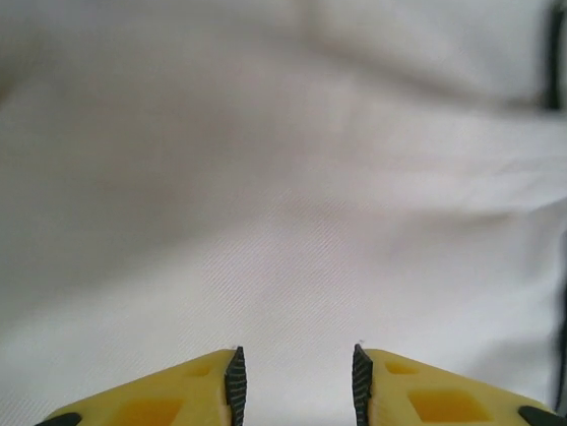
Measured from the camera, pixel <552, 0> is 0.188m away.
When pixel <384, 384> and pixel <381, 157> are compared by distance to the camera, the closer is pixel <384, 384>.
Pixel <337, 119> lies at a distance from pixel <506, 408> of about 0.110m.
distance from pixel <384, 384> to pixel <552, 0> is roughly 0.208m
